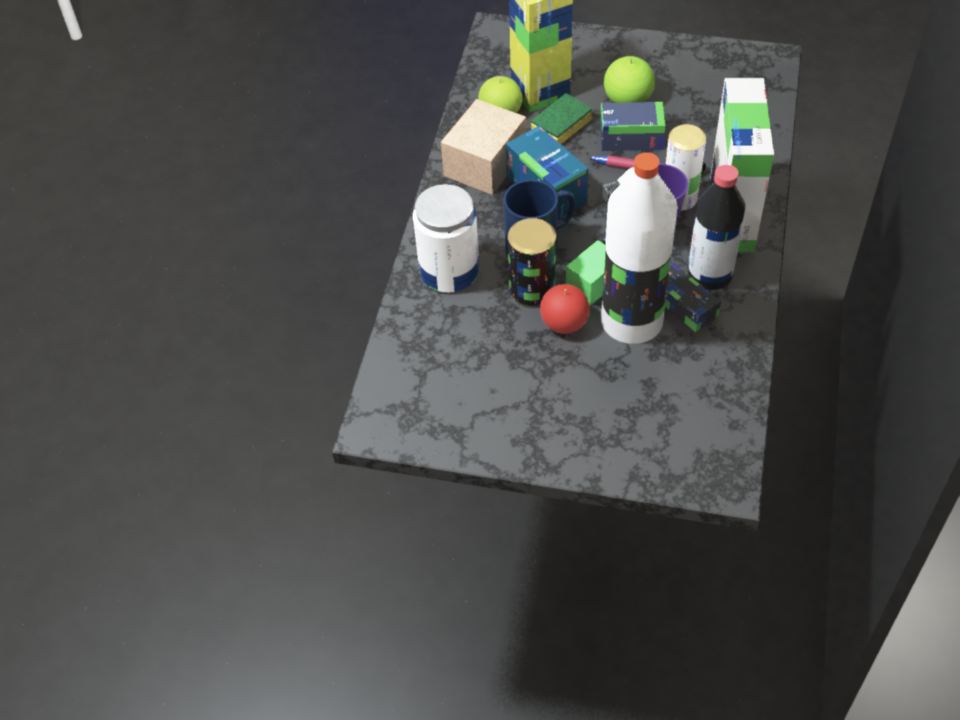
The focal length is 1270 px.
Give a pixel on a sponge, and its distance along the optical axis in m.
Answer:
[563, 117], 2.033 m

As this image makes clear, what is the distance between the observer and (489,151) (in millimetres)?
1925

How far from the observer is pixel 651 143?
200.6 cm

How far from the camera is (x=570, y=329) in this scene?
177.3 cm

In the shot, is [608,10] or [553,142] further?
[608,10]

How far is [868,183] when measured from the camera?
9.348 ft

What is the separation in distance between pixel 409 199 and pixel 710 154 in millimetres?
1012

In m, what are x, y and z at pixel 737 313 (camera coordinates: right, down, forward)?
(0.367, -0.066, 1.814)

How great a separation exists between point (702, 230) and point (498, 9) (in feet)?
5.545

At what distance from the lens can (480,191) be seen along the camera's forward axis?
77.86 inches

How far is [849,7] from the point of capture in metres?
3.217

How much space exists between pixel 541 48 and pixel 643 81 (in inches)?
6.85

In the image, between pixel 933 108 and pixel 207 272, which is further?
pixel 207 272

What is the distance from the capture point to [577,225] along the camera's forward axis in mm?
1927

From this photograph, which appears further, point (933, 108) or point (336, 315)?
point (336, 315)

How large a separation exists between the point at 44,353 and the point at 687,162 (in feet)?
4.828

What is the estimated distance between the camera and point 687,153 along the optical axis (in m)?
1.836

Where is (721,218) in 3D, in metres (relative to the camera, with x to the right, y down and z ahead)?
(0.327, -0.192, 1.725)
